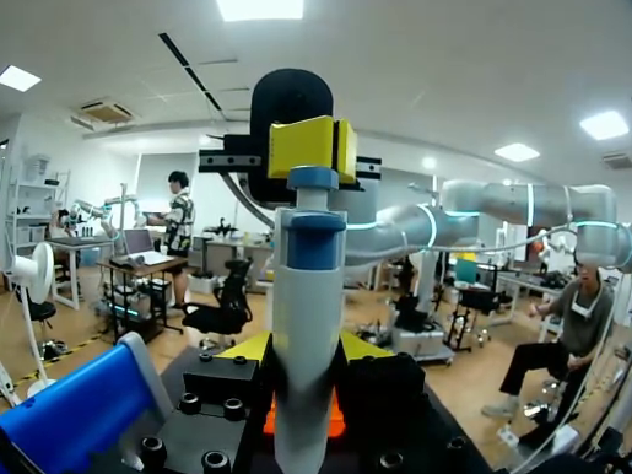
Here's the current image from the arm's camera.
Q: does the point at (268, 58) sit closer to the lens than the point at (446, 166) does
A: yep
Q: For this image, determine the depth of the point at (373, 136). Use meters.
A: approx. 3.69 m
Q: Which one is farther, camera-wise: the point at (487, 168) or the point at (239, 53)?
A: the point at (487, 168)
